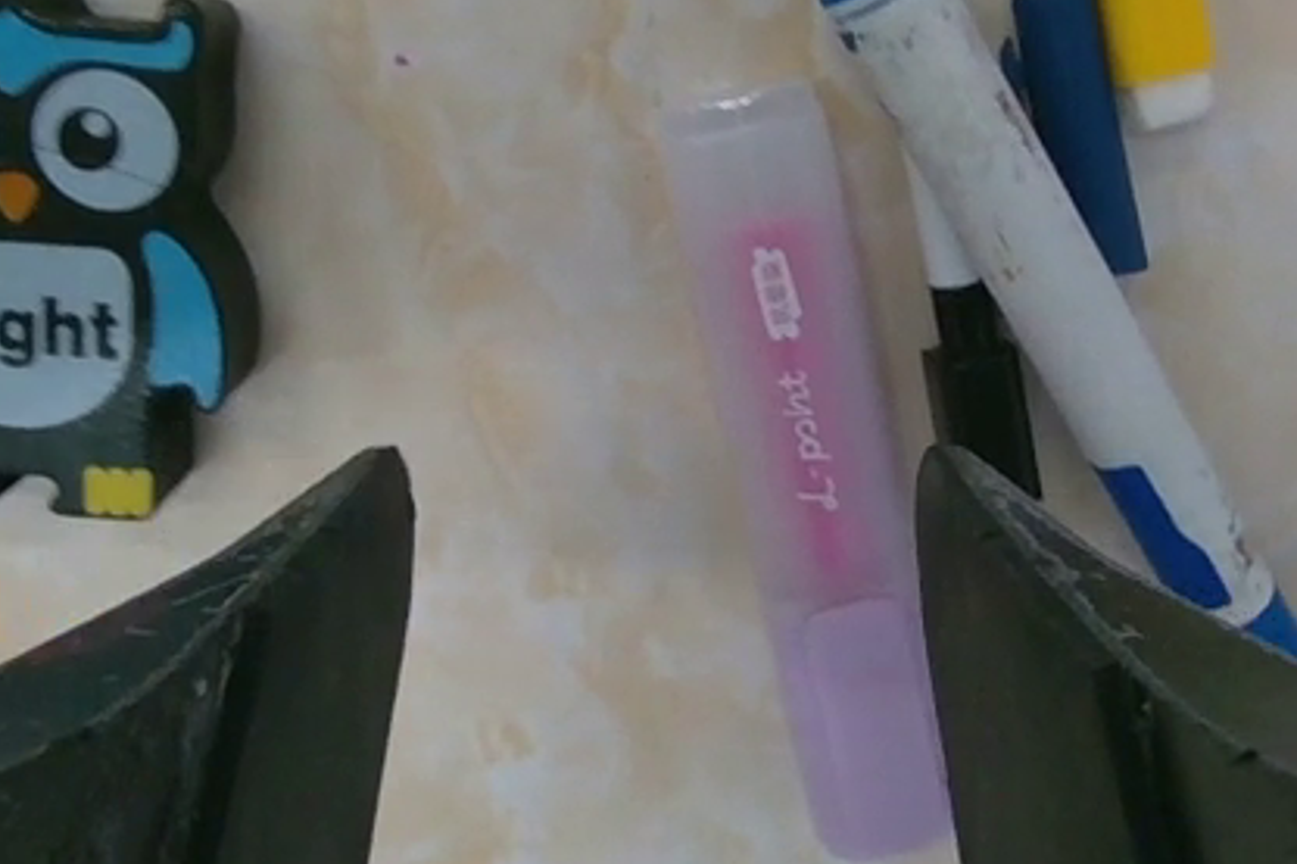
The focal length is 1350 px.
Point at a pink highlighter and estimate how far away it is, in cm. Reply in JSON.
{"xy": [749, 151], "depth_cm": 18.2}
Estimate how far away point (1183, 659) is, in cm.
9.1
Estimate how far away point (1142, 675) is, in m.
0.09
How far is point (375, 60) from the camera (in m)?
0.19
